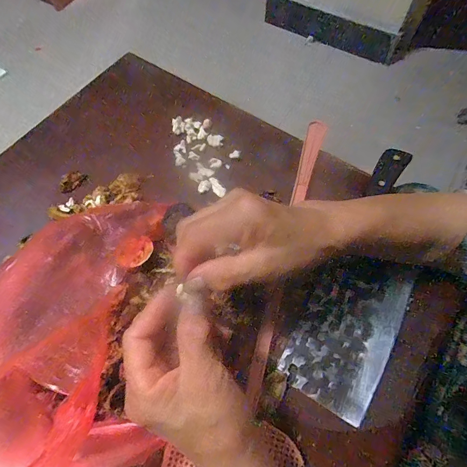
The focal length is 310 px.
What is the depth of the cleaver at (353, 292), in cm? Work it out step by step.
Endpoints: (399, 149), (311, 400)
Real span ≈ 29.0 cm
Apparent span = √((399 - 311)² + (400 - 149)²) = 266 px
Distance from the camera = focal length · real span / apparent span = 310 · 29.0 / 266 = 33.8 cm
